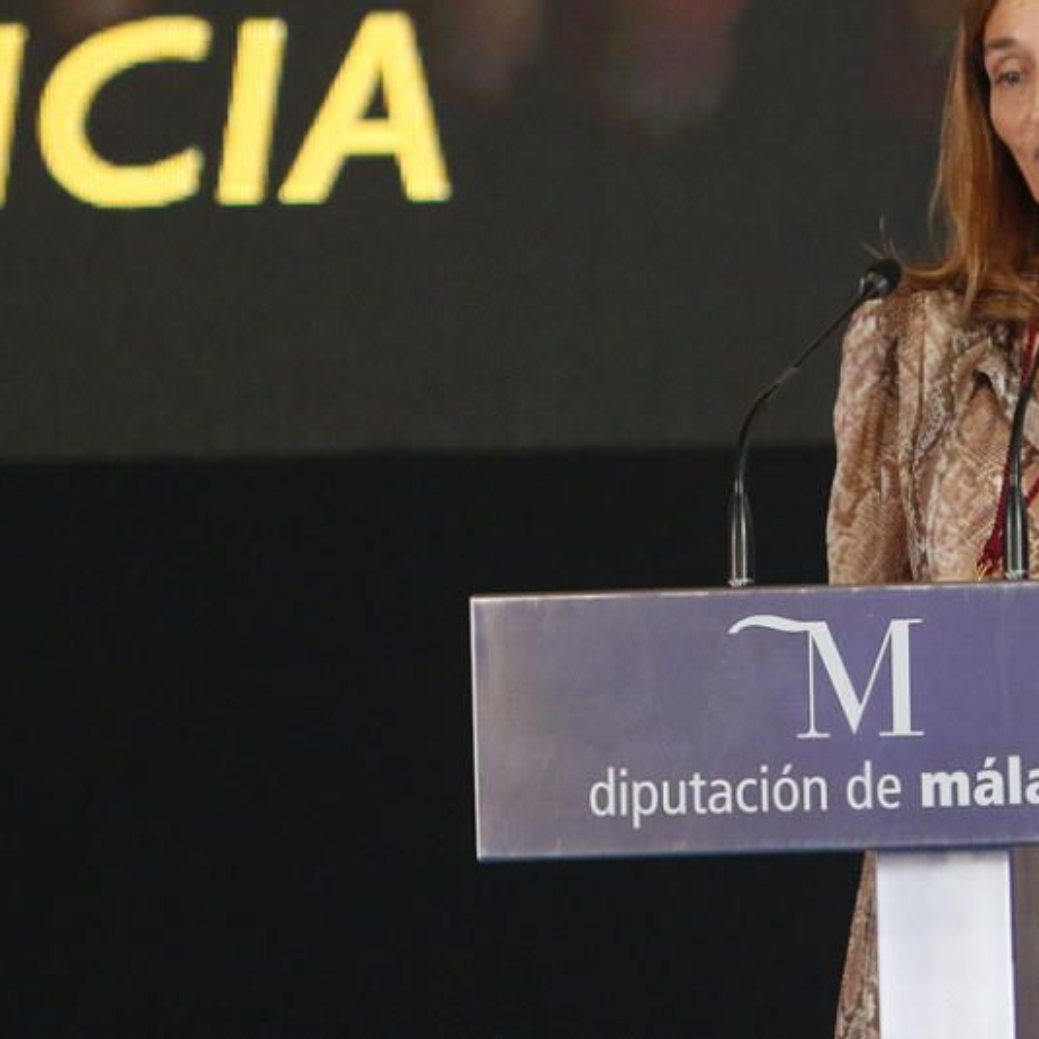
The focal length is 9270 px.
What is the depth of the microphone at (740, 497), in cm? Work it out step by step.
Edge pixels: (889, 256), (729, 587)
Physical size parallel to the image plane ≈ 28.7 cm
Apparent size = √((889 - 729)² + (587 - 256)²) = 368 px
Distance = focal length × physical size / apparent size = 9270 × 28.7 / 368 = 723.0 cm
